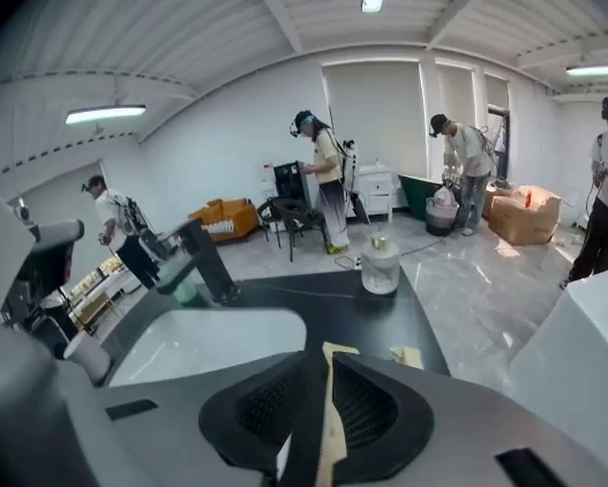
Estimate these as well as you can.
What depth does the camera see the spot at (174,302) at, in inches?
The spot at (174,302) sits about 16.2 inches away.
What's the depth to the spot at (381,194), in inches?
89.3 inches or so.
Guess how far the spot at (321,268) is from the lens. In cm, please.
Its depth is about 176.3 centimetres.
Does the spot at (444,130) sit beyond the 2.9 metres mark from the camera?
No.
